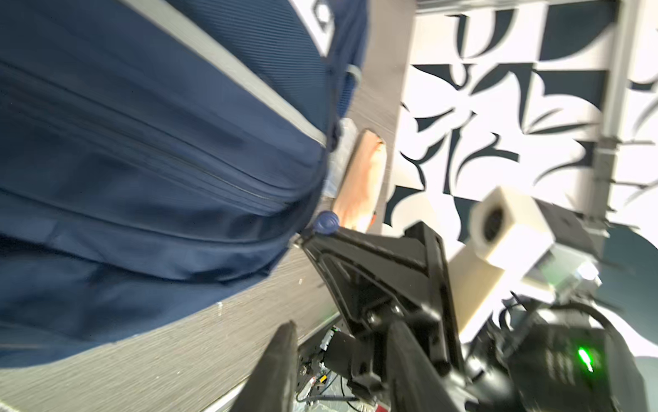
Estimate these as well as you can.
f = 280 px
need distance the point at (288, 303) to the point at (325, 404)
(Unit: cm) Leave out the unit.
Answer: 30.6
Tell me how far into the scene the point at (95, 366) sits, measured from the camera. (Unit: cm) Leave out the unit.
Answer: 22.6
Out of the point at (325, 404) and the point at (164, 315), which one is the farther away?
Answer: point at (325, 404)
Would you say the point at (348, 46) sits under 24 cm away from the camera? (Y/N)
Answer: N.
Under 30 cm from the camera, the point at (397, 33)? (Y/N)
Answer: N.
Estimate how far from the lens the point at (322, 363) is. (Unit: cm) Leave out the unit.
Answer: 53.2
